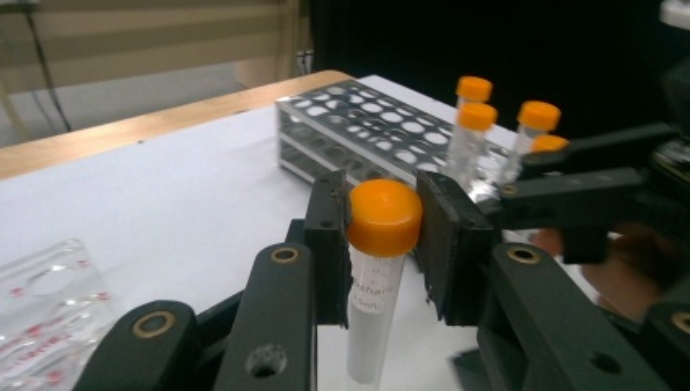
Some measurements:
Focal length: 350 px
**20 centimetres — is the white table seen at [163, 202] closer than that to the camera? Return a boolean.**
false

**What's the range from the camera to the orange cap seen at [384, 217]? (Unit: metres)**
0.086 metres

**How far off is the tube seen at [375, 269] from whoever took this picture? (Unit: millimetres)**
91 millimetres

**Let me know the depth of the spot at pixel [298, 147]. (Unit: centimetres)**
32.5 centimetres

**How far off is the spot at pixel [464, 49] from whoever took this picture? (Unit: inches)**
40.5 inches

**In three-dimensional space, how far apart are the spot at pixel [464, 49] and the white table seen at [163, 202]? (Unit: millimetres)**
984 millimetres

